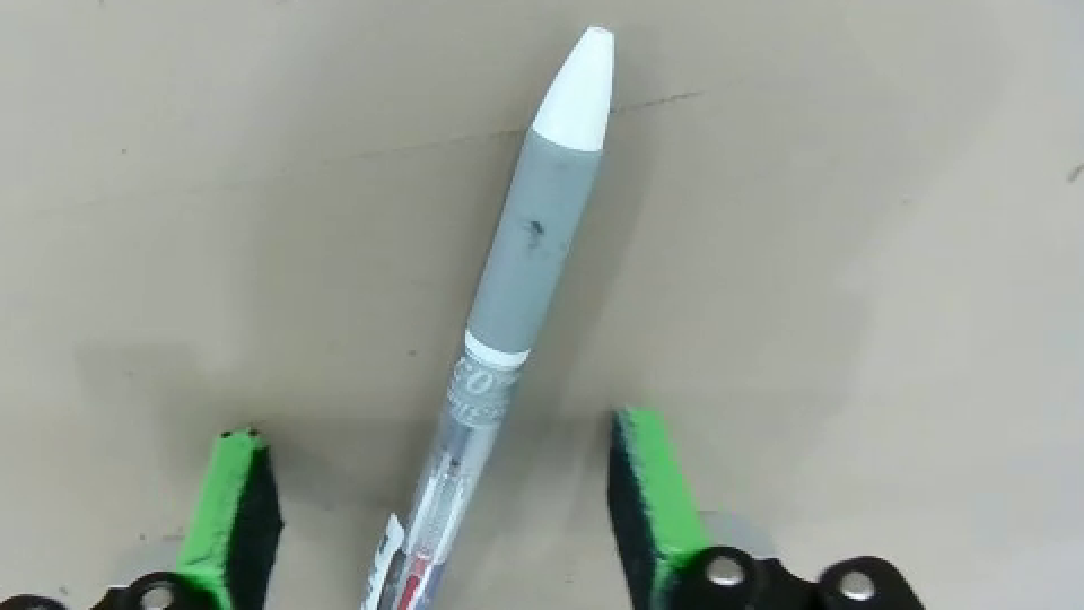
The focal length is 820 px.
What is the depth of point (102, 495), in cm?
15.5
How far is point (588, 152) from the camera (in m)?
0.112
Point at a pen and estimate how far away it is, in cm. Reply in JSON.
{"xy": [556, 168], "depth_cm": 11.3}
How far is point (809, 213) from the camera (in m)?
0.127
